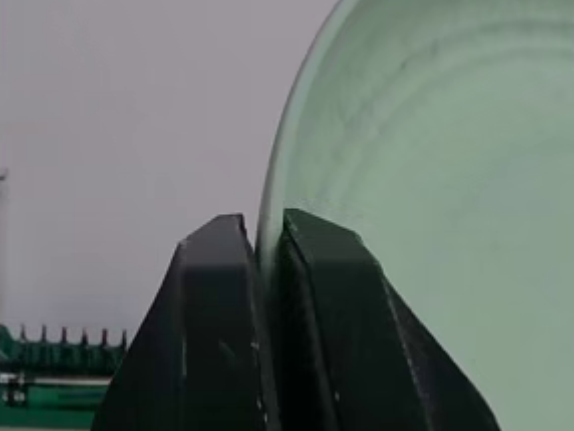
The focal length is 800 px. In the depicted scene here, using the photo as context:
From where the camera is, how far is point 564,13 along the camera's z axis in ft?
0.54

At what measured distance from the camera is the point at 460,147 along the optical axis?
14.5 centimetres

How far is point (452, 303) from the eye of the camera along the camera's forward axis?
13.5cm

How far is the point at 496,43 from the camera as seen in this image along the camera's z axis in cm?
15.4

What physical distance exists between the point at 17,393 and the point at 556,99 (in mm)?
489

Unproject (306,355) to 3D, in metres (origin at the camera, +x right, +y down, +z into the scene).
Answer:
(0.002, 0.013, 0.074)

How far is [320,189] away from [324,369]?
2.22 inches

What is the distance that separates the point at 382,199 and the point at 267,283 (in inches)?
1.93

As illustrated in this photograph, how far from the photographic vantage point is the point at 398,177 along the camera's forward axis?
0.14 meters

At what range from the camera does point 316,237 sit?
8.7 cm

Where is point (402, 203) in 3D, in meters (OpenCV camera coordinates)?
(0.019, -0.002, 0.136)

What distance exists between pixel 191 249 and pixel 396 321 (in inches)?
0.84

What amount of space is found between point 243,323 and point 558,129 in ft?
0.35

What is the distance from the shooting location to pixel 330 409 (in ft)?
0.22

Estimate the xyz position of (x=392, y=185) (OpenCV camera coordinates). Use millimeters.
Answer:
(17, -5, 136)

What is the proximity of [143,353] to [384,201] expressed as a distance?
0.07 m

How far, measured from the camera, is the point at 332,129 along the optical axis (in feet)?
0.42

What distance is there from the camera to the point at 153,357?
0.07 meters
